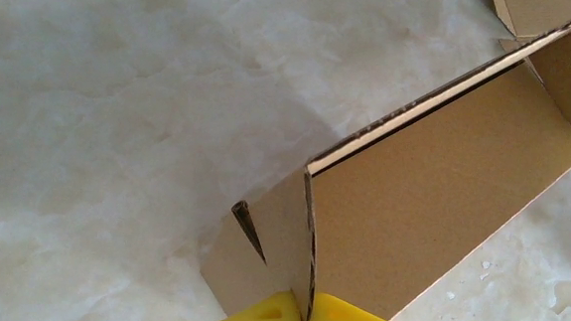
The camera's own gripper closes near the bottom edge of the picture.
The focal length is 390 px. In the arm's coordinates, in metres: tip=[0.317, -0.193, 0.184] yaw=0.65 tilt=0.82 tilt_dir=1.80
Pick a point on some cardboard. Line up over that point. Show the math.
Cardboard: at (380, 214)
Where the gripper would land: (195, 293)
Error right in the image ≈ 0.037 m
Error up in the image ≈ 0.030 m
Image right, in the arm's axes = (cos(yaw), sin(yaw)) = (cos(0.65), sin(0.65)) = (0.796, 0.605)
Image up, in the arm's axes = (-sin(yaw), cos(yaw)) = (-0.605, 0.796)
Move = error right · image right + error up · image up = 0.037 · (0.796, 0.605) + 0.030 · (-0.605, 0.796) = (0.011, 0.046) m
New position = tip + move = (0.317, -0.193) + (0.011, 0.046) = (0.328, -0.147) m
Distance to move = √(0.011² + 0.046²) = 0.047 m
Lined up to begin with (within 0.02 m)? 0.047 ≥ 0.02, so no
